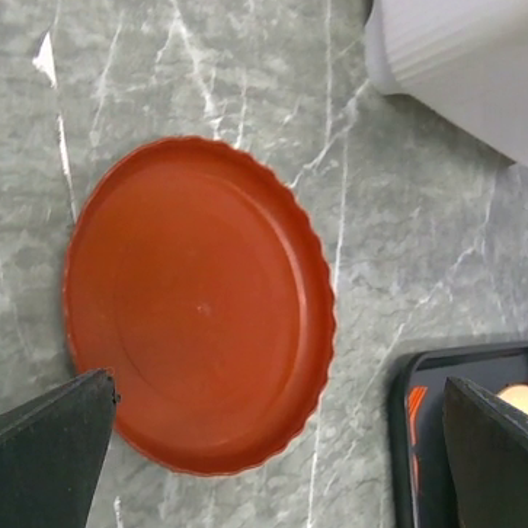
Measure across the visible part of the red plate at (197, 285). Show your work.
Physical size ≈ 17.0 cm
Edge pixels: (112, 171), (289, 439)
Size in the image = √((289 − 112)² + (439 − 171)²) = 321 px
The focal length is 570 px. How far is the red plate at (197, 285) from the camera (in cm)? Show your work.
Depth = focal length × physical size ÷ size in the image = 570 × 17.0 ÷ 321 = 30.2 cm
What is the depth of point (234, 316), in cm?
32.2
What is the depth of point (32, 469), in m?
0.104
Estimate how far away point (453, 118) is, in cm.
48.6
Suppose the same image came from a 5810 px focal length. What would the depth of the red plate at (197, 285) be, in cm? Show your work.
Depth = focal length × physical size ÷ size in the image = 5810 × 17.0 ÷ 321 = 307.7 cm
